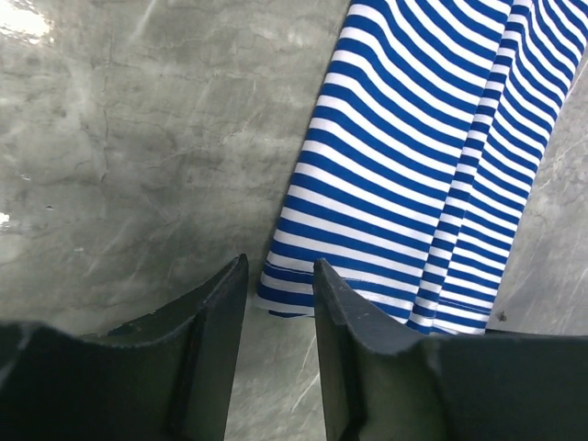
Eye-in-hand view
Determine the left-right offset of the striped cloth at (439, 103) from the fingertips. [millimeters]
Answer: Right: 77mm
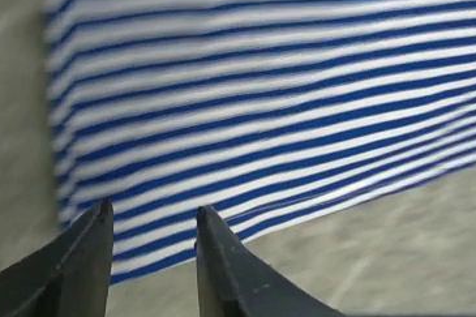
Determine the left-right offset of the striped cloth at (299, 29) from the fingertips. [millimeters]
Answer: Right: 59mm
